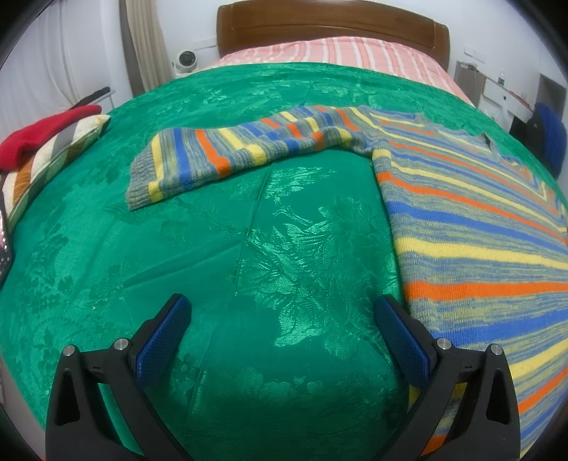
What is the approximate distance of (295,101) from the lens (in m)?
0.28

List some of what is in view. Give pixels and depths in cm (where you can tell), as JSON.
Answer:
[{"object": "green bedspread", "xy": [199, 248], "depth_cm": 11.3}, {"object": "striped sweater", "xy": [479, 226]}]

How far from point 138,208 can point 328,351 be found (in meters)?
0.15

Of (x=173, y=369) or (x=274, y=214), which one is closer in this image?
(x=173, y=369)

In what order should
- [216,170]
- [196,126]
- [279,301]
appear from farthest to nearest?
[196,126] > [216,170] > [279,301]

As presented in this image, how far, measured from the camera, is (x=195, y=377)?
7.0 centimetres

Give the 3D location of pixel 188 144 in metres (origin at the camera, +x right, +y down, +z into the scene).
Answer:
(-0.092, -0.089, 0.189)

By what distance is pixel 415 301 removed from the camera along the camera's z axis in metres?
0.09

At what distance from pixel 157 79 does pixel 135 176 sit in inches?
84.42

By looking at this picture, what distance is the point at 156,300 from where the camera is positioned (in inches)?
3.63

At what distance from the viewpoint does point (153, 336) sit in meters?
0.07

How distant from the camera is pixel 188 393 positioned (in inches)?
2.56

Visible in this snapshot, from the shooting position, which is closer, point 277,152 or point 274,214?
point 274,214

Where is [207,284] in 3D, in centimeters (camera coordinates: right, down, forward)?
(-3.5, 2.3, 9.8)

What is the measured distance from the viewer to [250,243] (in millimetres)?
114

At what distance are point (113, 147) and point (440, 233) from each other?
0.39 m

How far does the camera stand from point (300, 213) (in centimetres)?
12.7
